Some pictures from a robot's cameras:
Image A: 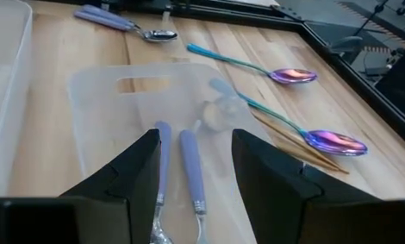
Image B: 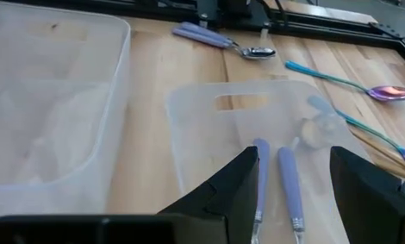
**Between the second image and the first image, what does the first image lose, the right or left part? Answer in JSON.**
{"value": "left"}

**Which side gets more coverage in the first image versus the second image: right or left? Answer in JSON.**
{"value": "right"}

